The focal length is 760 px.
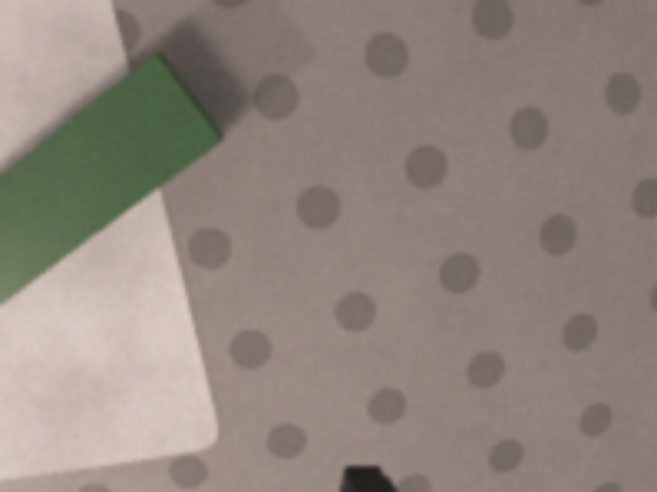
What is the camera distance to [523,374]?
355 millimetres

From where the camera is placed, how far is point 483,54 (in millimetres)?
316

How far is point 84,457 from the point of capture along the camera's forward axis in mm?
341

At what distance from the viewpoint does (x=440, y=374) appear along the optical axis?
1.150ft

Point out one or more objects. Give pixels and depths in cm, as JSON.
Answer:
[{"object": "block", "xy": [77, 183], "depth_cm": 28.5}]
